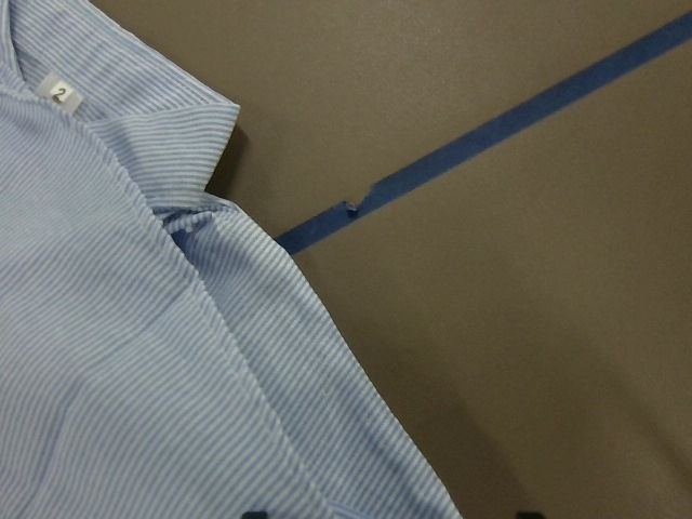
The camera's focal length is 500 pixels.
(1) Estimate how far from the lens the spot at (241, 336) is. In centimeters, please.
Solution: About 18.4 cm
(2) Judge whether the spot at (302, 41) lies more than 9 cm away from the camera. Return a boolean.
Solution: True
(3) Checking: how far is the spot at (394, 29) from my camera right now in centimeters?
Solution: About 21.1 cm
